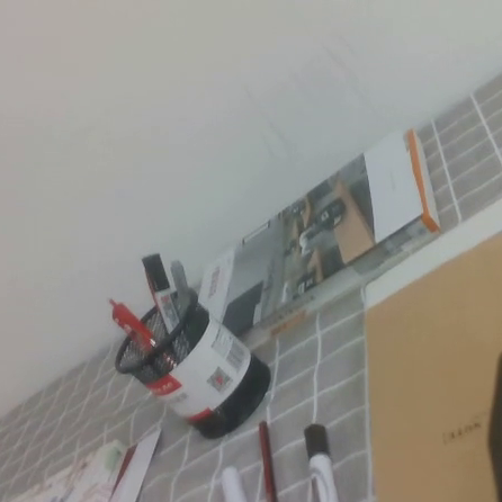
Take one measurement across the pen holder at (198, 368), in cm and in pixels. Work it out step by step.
True size ≈ 7.6 cm
Edge pixels: (167, 403), (226, 329)
Size in the image = √((226 - 167)² + (403 - 329)²) = 95 px
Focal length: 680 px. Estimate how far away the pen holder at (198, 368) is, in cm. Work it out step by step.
Distance = focal length · true size / size in the image = 680 · 7.6 / 95 = 54.4 cm
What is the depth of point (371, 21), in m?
0.718
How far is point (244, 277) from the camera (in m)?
0.723
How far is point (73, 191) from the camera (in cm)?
84.5
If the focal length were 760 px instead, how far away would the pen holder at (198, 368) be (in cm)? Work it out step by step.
Distance = focal length · true size / size in the image = 760 · 7.6 / 95 = 60.8 cm
